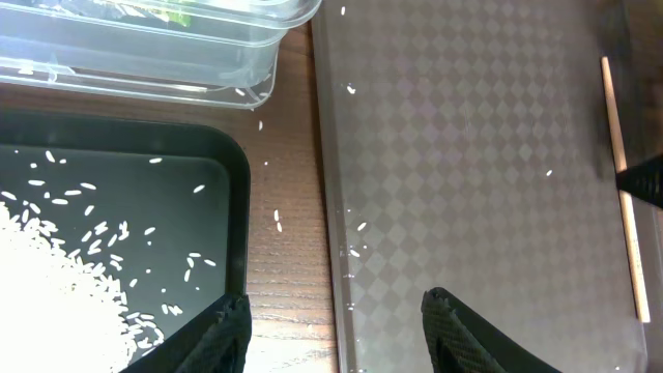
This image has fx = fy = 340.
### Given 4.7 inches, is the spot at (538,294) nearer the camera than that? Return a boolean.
False

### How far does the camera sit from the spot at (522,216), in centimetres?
27.1 centimetres

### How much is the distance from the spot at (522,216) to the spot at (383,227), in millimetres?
123 millimetres

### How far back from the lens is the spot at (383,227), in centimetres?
23.5 centimetres

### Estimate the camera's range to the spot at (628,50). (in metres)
0.324 metres

